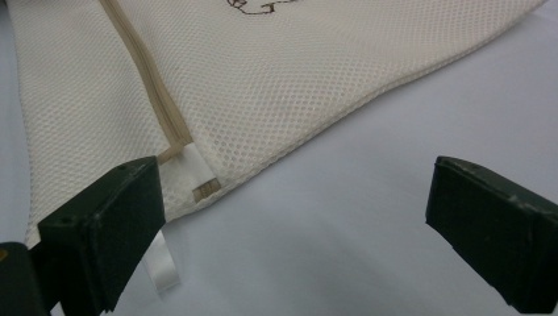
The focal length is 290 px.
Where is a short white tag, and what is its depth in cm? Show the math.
Pixel: (158, 267)
Opposite edges: (146, 266), (171, 257)
Span in the image = √((171 - 146)² + (266 - 257)²) = 27 px
Actual span ≈ 1.2 cm
Depth = focal length × actual span / span in the image = 290 × 1.2 / 27 = 12.9 cm
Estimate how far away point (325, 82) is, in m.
0.182
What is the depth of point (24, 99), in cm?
19.5
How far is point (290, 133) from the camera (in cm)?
16.3
